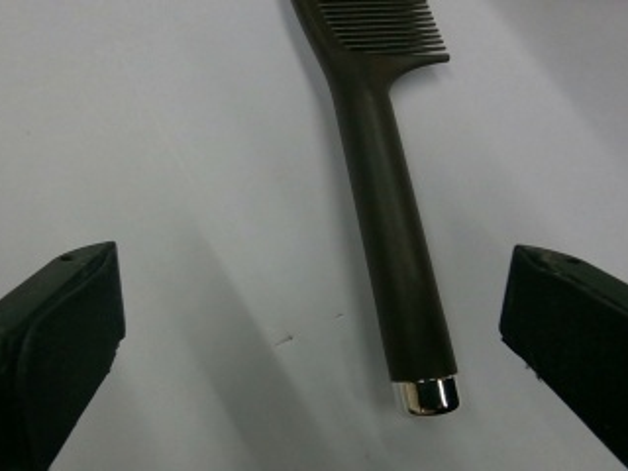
Estimate, in the real 3D scene, the distance from the spot at (583, 356) to the spot at (489, 218). In meters, please.
0.081 metres
Let me know the depth of the spot at (99, 110). In meters, please.
0.145 metres
I'm trying to figure out how much farther back the spot at (532, 26) is than the spot at (464, 367). Any idea? In meters, please.
0.030 metres
Tell me the distance from the viewpoint to the spot at (583, 356). In meters, please.
0.075 metres
Let me know the depth of the spot at (548, 112). In meters, please.
0.161 metres
